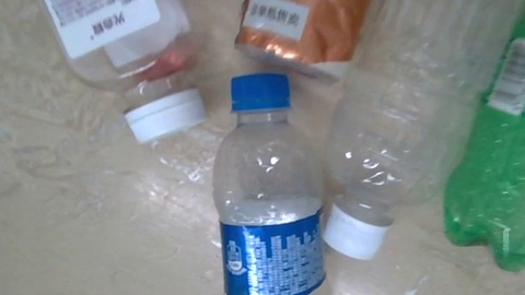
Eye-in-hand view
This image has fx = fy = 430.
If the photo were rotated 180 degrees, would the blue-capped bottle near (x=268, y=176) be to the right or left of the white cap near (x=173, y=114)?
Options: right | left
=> left
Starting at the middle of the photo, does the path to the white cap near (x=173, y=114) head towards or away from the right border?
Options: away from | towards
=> away from
